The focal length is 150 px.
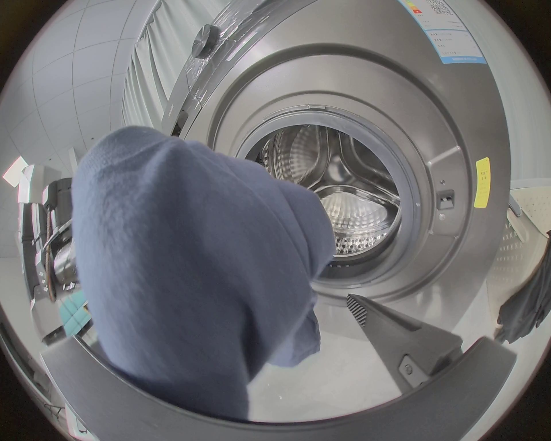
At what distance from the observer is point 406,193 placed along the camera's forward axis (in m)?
0.131

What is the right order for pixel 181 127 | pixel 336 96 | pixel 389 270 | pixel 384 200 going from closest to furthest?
pixel 336 96 < pixel 389 270 < pixel 181 127 < pixel 384 200

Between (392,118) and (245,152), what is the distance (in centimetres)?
20.2

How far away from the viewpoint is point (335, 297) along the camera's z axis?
29.3 centimetres

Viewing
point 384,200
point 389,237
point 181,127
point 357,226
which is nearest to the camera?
point 389,237

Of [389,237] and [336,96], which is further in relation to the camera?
[389,237]

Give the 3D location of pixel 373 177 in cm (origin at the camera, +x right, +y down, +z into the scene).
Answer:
(28.6, -12.4, 37.9)

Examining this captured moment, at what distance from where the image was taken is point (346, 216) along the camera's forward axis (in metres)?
0.492

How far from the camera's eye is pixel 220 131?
23.0cm

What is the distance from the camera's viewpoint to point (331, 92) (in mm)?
123

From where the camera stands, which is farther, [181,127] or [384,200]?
[384,200]

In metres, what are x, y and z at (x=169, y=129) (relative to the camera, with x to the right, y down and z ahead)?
(-0.258, -0.218, 0.279)

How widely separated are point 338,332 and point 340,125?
543 millimetres

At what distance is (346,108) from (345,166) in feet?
1.030

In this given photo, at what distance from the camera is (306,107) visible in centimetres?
14.3

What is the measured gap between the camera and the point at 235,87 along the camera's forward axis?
0.532ft

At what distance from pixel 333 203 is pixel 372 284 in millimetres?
339

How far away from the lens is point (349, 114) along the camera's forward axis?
12.4 centimetres

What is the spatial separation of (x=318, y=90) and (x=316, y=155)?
0.332 m

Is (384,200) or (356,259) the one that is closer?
(356,259)

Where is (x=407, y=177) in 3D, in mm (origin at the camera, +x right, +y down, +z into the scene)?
(140, -45, 122)

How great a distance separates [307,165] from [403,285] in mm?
428

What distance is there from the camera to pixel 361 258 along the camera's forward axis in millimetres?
280
